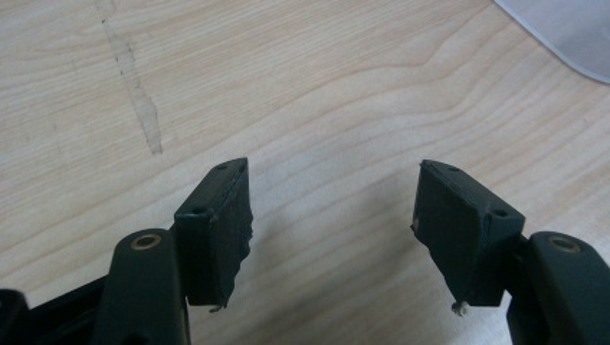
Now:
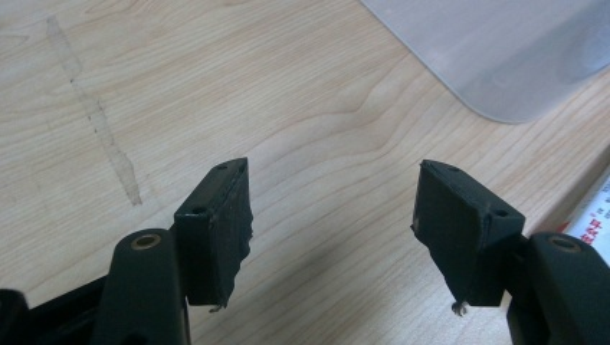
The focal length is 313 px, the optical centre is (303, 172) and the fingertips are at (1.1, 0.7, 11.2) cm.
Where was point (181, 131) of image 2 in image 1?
[215, 77]
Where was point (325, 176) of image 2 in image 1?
[382, 135]
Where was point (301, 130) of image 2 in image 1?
[354, 82]
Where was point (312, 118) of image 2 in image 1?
[369, 70]
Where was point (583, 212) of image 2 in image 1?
out of view
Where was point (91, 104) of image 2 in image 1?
[120, 45]
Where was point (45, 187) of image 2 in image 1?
[61, 128]
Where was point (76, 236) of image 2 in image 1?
[87, 182]
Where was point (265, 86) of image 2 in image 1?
[315, 34]
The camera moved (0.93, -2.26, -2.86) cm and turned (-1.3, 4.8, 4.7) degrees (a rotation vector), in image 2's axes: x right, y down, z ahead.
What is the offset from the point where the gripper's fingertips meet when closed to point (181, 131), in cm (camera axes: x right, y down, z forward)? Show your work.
Match in image 1: (215, 77)
Lens distortion: small
Corrected for the turn = (215, 77) rotated by (1.3, -4.8, -4.7) degrees = (177, 75)
Shift in y = 75 - 131 = -56 px
Pixels from centre = 75 - 172 = -97 px
Depth = (focal length * move down - pixels from centre * move ahead) / shift = (313 * (-2.26) - (-97) * (-2.86)) / (-56) = (-707.38 - 277.42) / (-56) = -984.8 / (-56) = 17.6 cm
Right of the camera = (x - centre x) * depth / focal length = (181 - 303) * 17.6 / 313 = -6.9 cm
Down from the camera = (y - centre y) * depth / focal length = (131 - 172) * 17.6 / 313 = -2.3 cm
Offset = (right, down, depth) - fingertips = (-6.9, -2.3, 17.6) - (1.1, 0.7, 11.2) = (-8.0, -3.0, 6.4) cm
Between the fingers? no
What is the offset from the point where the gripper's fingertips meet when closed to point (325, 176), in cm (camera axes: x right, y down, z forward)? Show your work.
Match in image 1: (382, 135)
Lens distortion: small
Corrected for the turn = (382, 135) rotated by (1.3, -4.8, -4.7) degrees = (351, 123)
Shift in y = 123 - 176 = -53 px
Pixels from centre = 123 - 172 = -49 px
Depth = (focal length * move down - pixels from centre * move ahead) / shift = (313 * (-2.26) - (-49) * (-2.86)) / (-53) = (-707.38 - 140.14) / (-53) = -847.52 / (-53) = 16.0 cm
Right of the camera = (x - centre x) * depth / focal length = (325 - 303) * 16.0 / 313 = 1.1 cm
Down from the camera = (y - centre y) * depth / focal length = (176 - 172) * 16.0 / 313 = 0.2 cm
Offset = (right, down, depth) - fingertips = (1.1, 0.2, 16.0) - (1.1, 0.7, 11.2) = (0.0, -0.5, 4.8) cm
Between the fingers? no
